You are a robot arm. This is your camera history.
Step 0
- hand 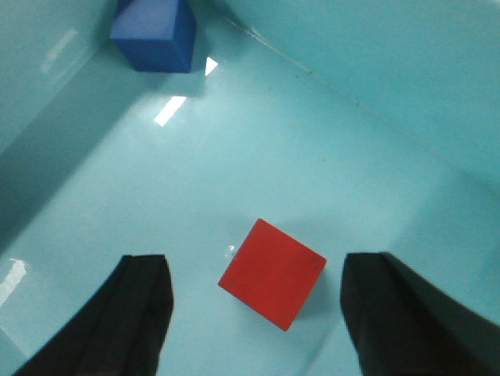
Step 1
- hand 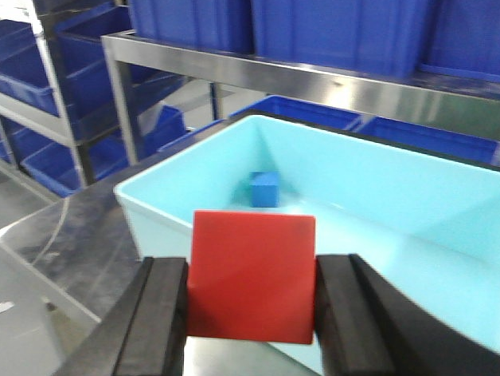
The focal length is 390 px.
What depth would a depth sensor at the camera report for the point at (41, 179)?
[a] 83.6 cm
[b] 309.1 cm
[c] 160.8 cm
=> c
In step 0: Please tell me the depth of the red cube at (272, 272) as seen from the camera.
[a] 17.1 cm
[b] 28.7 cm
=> a
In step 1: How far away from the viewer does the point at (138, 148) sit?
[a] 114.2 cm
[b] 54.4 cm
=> a
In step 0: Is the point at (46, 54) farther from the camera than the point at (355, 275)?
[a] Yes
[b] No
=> a
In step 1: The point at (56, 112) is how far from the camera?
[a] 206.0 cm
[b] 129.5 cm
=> b
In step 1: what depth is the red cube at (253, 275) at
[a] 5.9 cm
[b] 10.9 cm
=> b
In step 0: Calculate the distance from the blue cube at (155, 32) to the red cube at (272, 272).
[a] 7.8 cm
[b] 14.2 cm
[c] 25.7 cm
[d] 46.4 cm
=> b
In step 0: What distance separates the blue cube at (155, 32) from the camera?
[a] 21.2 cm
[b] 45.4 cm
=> a
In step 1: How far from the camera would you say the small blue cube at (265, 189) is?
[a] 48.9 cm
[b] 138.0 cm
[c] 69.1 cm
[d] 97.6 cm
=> a
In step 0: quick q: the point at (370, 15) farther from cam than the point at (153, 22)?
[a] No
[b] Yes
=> a
